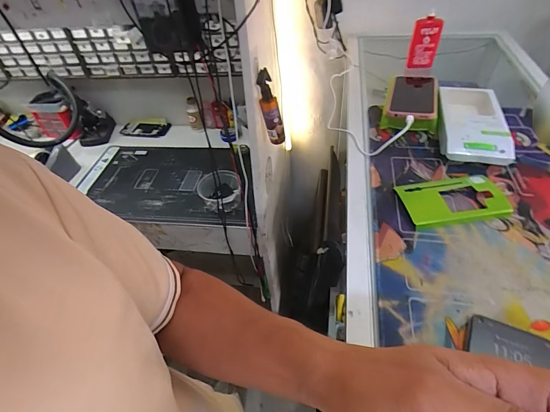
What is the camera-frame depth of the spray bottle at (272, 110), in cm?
69.6
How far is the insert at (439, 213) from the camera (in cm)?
45.0
